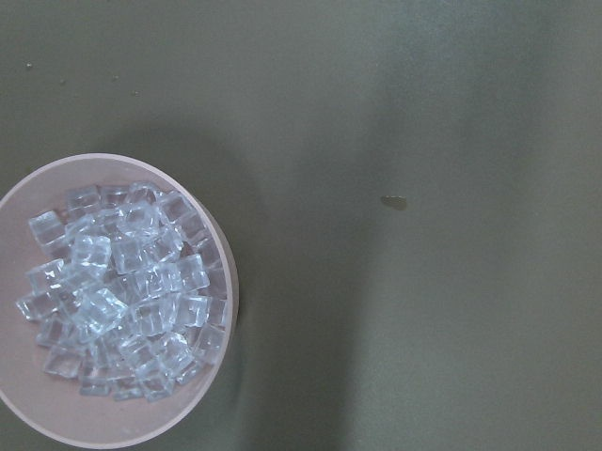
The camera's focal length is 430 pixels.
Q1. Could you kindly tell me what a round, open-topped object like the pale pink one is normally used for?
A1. Holding things

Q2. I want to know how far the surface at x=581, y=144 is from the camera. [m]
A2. 0.334

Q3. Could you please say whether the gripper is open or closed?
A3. No gripper is visible.

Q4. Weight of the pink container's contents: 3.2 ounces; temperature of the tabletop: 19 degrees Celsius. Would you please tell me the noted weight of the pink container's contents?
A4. 3.2 ounces

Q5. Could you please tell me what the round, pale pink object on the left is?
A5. It is a round container, like a bowl or cup, filled with clear cubes.

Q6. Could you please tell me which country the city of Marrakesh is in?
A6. Morocco

